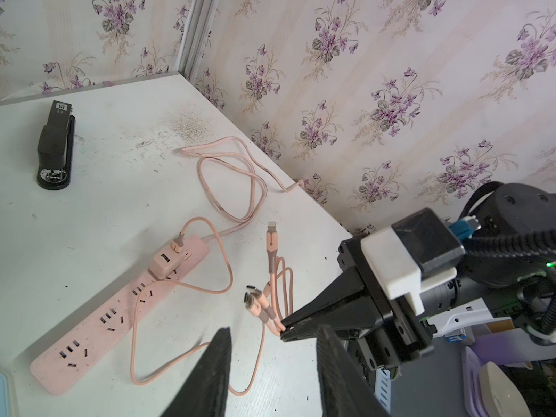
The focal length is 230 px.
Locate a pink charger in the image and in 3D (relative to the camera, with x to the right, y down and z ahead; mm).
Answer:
(165,265), at (-147, 70, 305)

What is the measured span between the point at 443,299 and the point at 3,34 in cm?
66.5

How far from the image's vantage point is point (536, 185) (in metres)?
0.539

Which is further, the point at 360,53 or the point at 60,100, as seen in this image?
the point at 360,53

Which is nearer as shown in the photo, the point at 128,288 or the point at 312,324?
the point at 312,324

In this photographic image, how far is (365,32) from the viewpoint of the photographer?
20.64 inches

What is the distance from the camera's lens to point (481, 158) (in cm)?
55.5

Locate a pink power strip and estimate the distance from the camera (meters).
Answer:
[108,324], 0.281 meters

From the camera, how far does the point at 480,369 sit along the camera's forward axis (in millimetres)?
642

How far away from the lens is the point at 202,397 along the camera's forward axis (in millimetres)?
62

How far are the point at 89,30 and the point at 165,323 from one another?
0.531 meters

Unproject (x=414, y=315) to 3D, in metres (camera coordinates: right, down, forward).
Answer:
(0.108, 0.079, 0.186)

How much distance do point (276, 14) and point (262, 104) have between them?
0.672 feet

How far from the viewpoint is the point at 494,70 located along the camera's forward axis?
0.473 meters

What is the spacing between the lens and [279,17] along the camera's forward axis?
573 millimetres

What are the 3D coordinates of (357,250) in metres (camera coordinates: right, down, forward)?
(0.073, 0.036, 0.217)

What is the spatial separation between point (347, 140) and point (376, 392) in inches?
21.67

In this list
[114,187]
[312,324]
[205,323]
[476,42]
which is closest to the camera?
[312,324]

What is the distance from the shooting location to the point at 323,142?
0.684 meters
